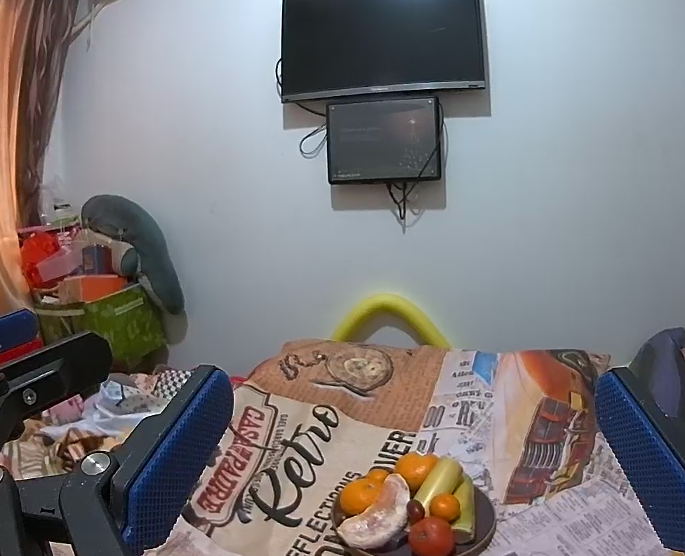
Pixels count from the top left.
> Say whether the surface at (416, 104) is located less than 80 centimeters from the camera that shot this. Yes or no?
no
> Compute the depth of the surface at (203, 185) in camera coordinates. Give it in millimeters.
I'd estimate 1691 millimeters.
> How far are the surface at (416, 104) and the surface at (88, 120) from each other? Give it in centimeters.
~160.6 centimeters
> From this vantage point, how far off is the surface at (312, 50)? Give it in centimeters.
About 140.0 centimeters from the camera.
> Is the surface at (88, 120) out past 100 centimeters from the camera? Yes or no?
yes
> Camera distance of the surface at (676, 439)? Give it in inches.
Its depth is about 2.9 inches.
